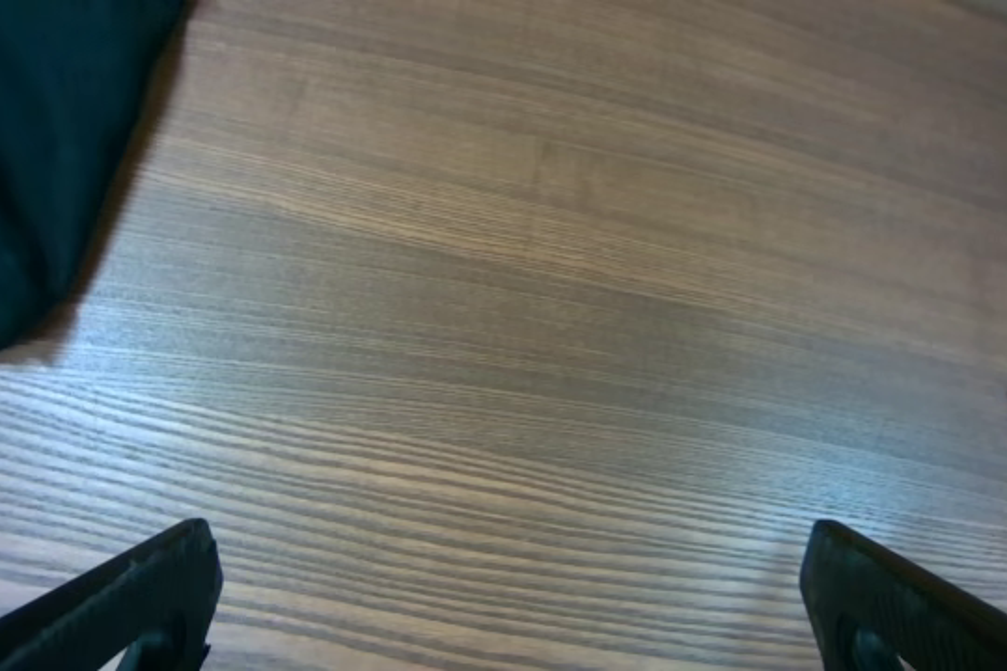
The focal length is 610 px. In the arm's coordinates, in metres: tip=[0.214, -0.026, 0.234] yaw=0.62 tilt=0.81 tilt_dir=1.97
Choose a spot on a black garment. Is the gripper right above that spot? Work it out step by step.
Black garment: pixel (36, 66)
Spot straight below the gripper: (409, 543)
Error right in the picture ≈ -0.222 m
Error up in the picture ≈ 0.245 m
Picture right, in the arm's axes = (cos(yaw), sin(yaw)) = (cos(0.62), sin(0.62)) = (0.814, 0.581)
Picture up, in the arm's axes = (-sin(yaw), cos(yaw)) = (-0.581, 0.814)
Move = error right · picture right + error up · picture up = -0.222 · (0.814, 0.581) + 0.245 · (-0.581, 0.814) = (-0.323, 0.070) m
New position = tip + move = (0.214, -0.026) + (-0.323, 0.070) = (-0.109, 0.044) m
Distance to move = √((-0.323)² + 0.070²) = 0.330 m
Lined up (within 0.02 m)? 0.330 ≥ 0.02, so no
